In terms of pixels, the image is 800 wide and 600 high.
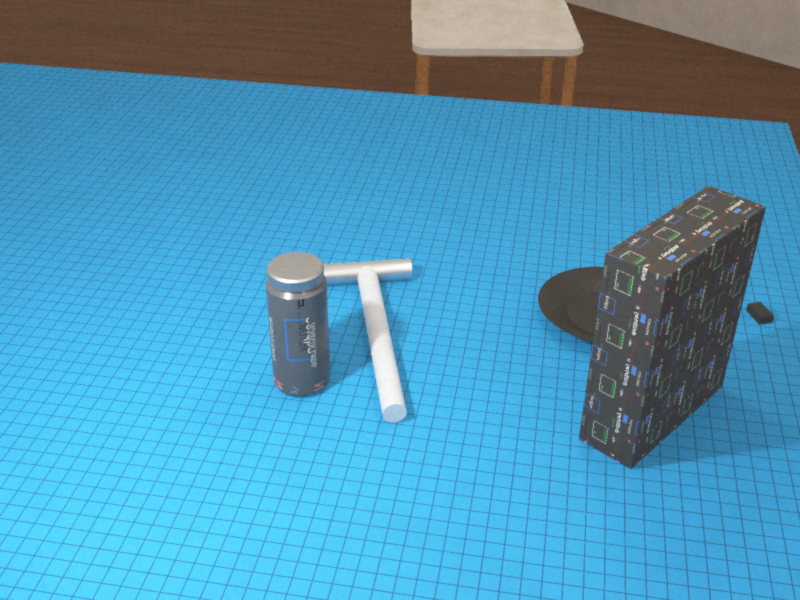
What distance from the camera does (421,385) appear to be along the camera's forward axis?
42.15 inches

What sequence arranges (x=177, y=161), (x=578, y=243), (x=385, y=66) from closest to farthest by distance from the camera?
(x=578, y=243), (x=177, y=161), (x=385, y=66)

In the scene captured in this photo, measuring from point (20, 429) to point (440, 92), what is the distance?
8.650 ft

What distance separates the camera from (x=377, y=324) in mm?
1119

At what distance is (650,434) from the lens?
966 millimetres

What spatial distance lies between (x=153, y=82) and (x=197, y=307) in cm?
72.6

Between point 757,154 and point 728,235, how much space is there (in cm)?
70.7

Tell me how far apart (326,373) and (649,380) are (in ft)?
1.110

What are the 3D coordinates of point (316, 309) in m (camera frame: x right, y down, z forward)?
(-0.084, 0.010, 0.994)

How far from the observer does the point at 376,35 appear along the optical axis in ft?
12.853

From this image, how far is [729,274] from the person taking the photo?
947mm

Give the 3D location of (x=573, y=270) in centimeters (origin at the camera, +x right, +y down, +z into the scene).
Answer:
(21.5, -3.6, 122.9)

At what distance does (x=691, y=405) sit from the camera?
1021 millimetres

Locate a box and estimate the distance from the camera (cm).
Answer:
(667, 322), 88.1 cm

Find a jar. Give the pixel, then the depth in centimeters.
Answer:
(298,323), 99.4 centimeters

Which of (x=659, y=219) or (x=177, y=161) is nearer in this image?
(x=659, y=219)

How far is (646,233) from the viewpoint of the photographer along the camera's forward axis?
2.958ft

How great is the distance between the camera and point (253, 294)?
1213mm

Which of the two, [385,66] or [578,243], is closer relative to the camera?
[578,243]
